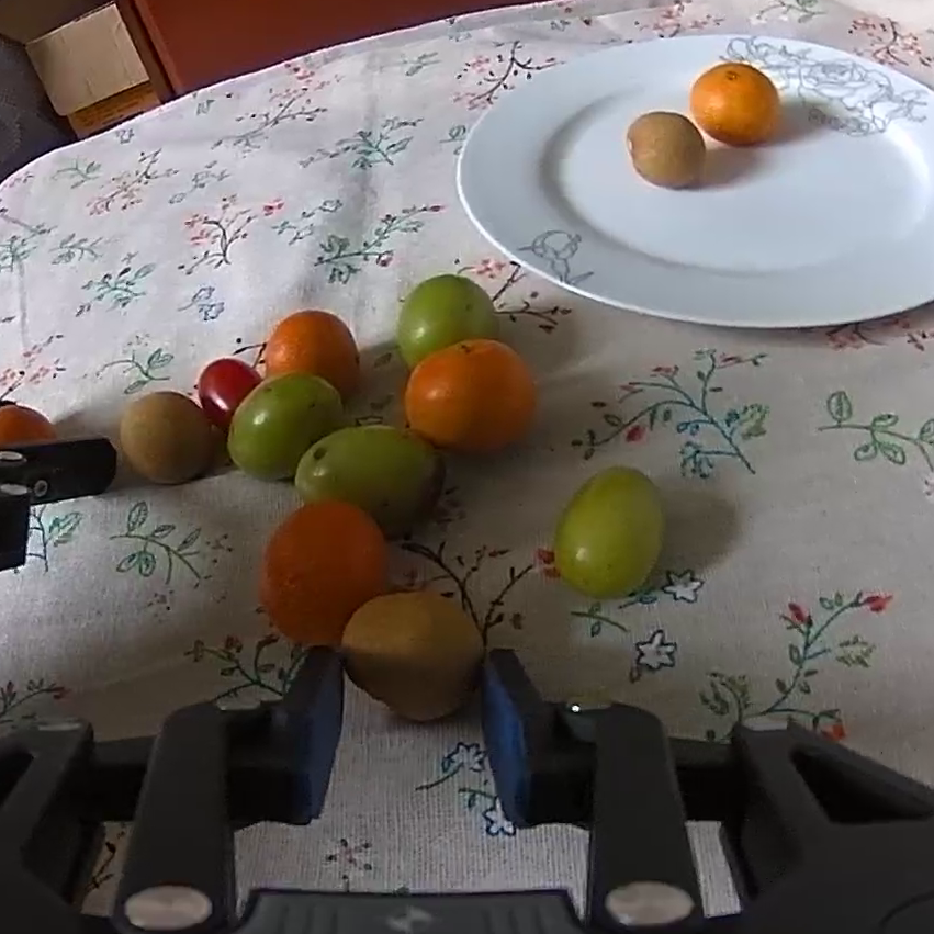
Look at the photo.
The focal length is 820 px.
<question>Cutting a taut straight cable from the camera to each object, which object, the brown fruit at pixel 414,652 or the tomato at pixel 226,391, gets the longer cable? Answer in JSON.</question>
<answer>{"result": "the tomato"}</answer>
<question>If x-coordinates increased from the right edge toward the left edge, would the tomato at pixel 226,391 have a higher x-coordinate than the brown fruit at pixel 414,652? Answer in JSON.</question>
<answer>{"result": "yes"}</answer>
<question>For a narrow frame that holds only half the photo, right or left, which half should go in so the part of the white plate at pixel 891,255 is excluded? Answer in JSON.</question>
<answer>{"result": "left"}</answer>
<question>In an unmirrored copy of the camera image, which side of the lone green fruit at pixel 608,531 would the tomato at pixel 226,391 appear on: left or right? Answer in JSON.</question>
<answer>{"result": "left"}</answer>
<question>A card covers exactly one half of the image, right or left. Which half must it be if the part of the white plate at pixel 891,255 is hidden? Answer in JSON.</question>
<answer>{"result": "right"}</answer>
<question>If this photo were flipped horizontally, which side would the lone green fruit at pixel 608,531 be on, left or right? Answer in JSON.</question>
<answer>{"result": "left"}</answer>
